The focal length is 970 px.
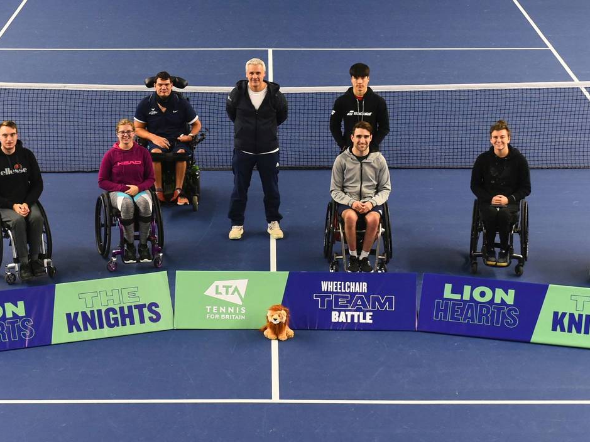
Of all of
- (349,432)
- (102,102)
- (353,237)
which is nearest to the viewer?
(349,432)

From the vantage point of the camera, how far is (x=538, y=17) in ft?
57.5

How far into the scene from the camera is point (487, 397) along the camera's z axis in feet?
25.0

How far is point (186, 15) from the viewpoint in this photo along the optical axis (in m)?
17.5

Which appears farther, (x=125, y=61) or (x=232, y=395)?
(x=125, y=61)

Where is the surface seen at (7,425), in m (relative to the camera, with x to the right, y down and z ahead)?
(-2.12, 1.52, 7.15)

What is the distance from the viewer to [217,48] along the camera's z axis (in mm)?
15864

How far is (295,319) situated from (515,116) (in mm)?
6158

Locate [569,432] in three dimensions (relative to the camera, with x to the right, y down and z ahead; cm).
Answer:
(202, 156, 717)

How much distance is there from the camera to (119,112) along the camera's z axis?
13.4 meters

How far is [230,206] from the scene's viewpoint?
10.3 meters

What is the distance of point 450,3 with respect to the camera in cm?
1819

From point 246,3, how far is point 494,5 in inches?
182

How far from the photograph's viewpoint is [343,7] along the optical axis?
58.6ft

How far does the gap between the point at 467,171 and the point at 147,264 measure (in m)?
4.40

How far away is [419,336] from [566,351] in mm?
1235

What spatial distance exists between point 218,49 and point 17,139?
716 centimetres

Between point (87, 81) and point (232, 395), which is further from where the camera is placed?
point (87, 81)

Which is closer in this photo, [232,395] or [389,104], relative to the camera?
[232,395]

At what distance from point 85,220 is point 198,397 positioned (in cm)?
366

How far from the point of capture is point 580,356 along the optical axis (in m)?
8.17

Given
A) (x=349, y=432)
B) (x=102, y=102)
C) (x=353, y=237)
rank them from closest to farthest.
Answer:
(x=349, y=432), (x=353, y=237), (x=102, y=102)

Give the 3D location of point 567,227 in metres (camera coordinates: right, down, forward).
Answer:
(2.91, 0.07, 10.46)
